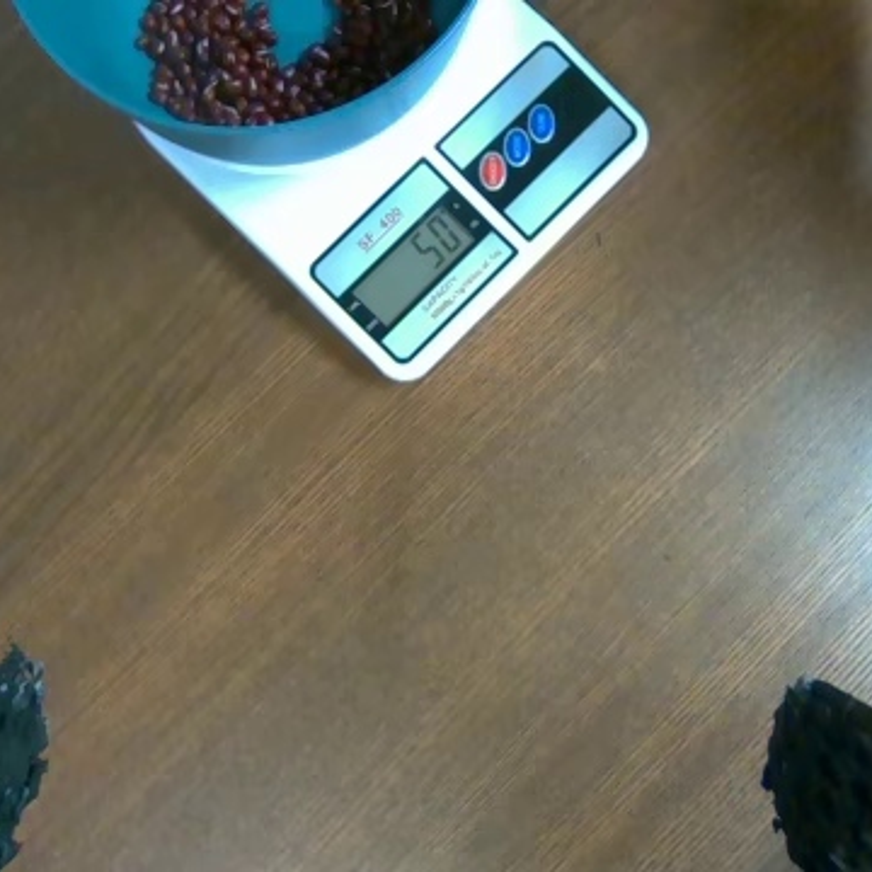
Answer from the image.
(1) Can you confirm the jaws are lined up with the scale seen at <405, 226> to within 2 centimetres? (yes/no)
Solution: Yes.
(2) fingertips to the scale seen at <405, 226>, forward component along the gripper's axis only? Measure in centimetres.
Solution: 25.7
